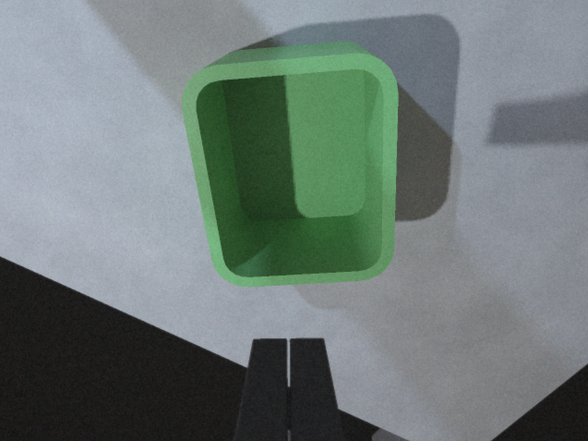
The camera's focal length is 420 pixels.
Say how much deeper the point at [303, 324] sits than the bin @ [295, 163]. A rough figure will do. Around 67 millimetres.
Which is at a greater distance from the camera, the point at [374, 19] or the point at [364, 434]? The point at [364, 434].
Work out how far the point at [475, 60] is from the camera's viewpoint. A rough figure will do. Around 264 millimetres.
How distant is the point at [82, 366] from the bin @ [295, 163]? A rough figure will do. Around 1495 millimetres.
How distant is the point at [374, 19] from the point at [303, 324]? A rough figure will do. Around 238 millimetres.
Straight-line distance, the point at [364, 434] to the point at [466, 428]? A rough figure will do. Around 1334 millimetres.
How far from the camera would you say the point at [466, 428] is? A rough figure will do. Around 414 millimetres.
Using depth, how far is the point at [92, 381] from the point at [475, 60]? A rough figure will do. Around 1635 millimetres.
